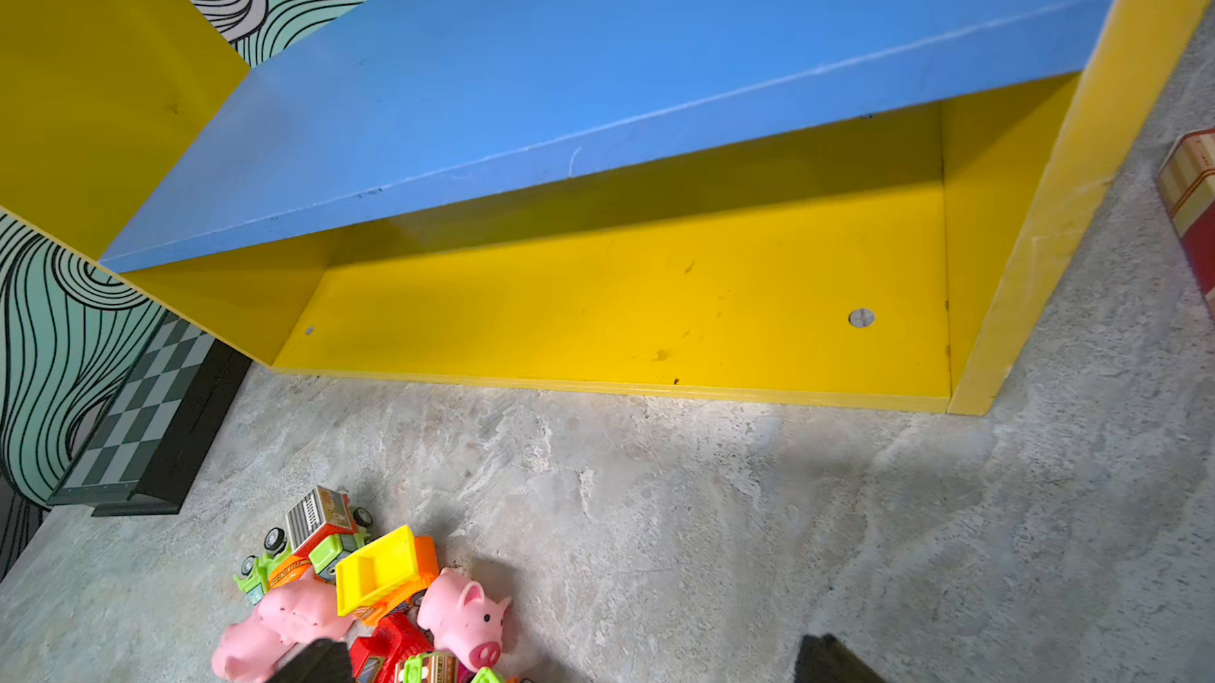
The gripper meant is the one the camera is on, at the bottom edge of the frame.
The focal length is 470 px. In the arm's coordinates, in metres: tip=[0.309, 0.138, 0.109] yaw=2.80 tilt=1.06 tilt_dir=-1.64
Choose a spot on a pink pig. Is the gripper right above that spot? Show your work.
Pink pig: at (458, 612)
Going straight down, the gripper lands at: (688, 677)
Offset right in the image ≈ -0.091 m
Offset up in the image ≈ 0.023 m
Image right, in the arm's axes = (cos(yaw), sin(yaw)) = (cos(2.80), sin(2.80)) = (-0.942, 0.335)
Image up, in the arm's axes = (-sin(yaw), cos(yaw)) = (-0.335, -0.942)
Move = offset right · image right + offset up · image up = -0.091 · (-0.942, 0.335) + 0.023 · (-0.335, -0.942) = (0.078, -0.052) m
New position = tip + move = (0.309, 0.138) + (0.078, -0.052) = (0.387, 0.086) m
Distance to move = √(0.078² + (-0.052)²) = 0.094 m
Lined up (within 0.02 m)? 0.094 ≥ 0.02, so no
